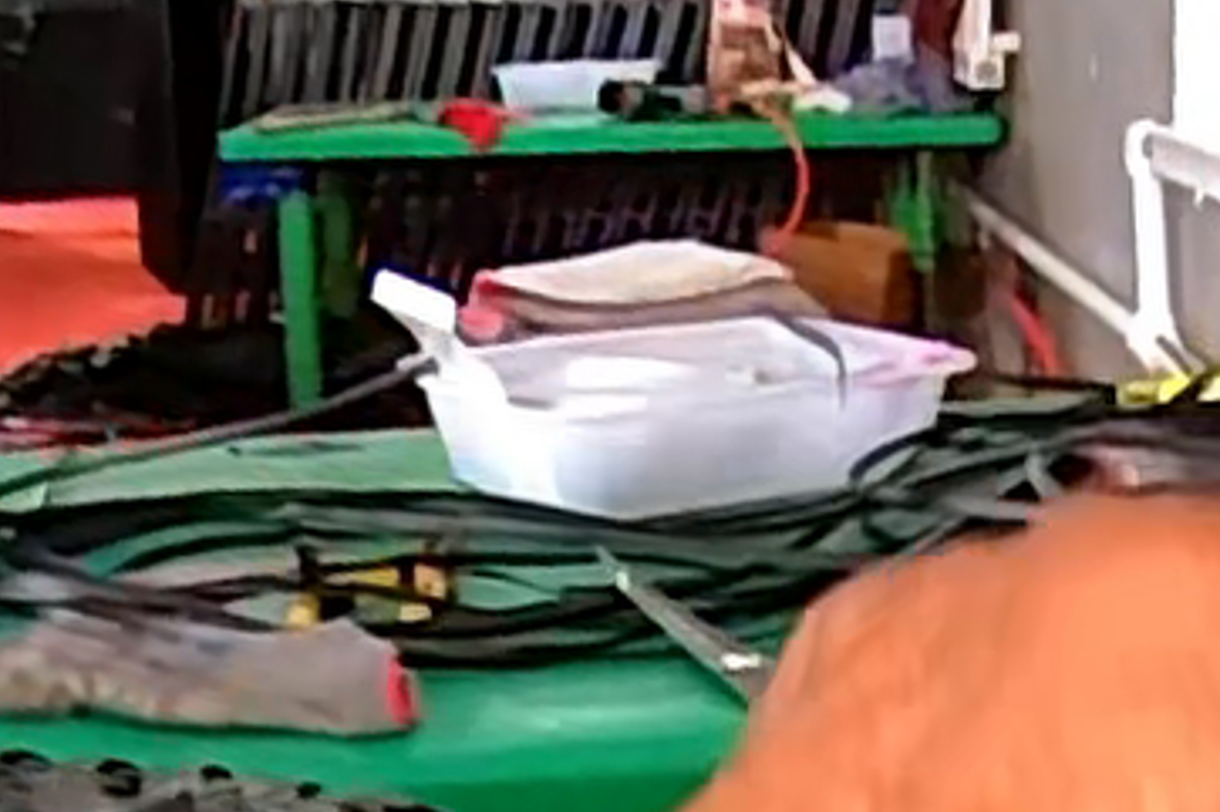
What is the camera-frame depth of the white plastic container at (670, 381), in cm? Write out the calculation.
Edges: (372, 301), (972, 366)
True size across the view ~ 34.3 cm
Size in pixels = sqrt((972 - 372)**2 + (366 - 301)**2) = 604 px
Focal length ~ 2180 px
Distance from the camera = focal length * true size / size in pixels = 2180 * 34.3 / 604 = 123.8 cm
